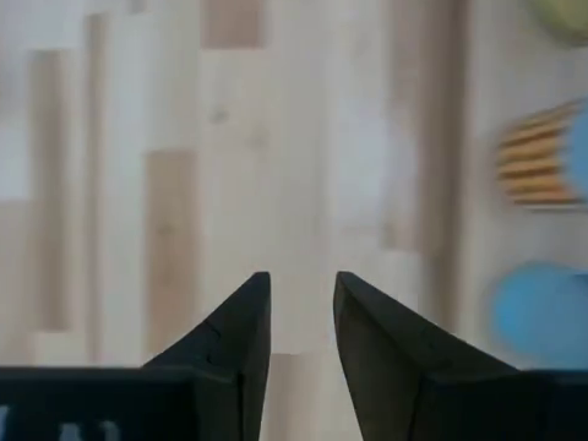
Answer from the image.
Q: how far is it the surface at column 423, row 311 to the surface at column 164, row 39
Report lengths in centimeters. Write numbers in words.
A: Twenty-eight centimetres.
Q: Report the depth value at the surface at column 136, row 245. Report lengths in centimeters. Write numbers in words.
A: Twenty-nine centimetres.
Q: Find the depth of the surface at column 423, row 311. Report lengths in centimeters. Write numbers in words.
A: Thirty centimetres.
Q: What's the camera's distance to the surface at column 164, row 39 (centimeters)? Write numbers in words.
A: Twenty-nine centimetres.
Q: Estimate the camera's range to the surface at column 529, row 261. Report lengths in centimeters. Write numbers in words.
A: Twenty-six centimetres.
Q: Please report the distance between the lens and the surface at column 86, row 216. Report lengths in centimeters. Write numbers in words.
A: Twenty-nine centimetres.
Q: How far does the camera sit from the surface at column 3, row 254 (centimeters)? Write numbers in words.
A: Twenty-nine centimetres.
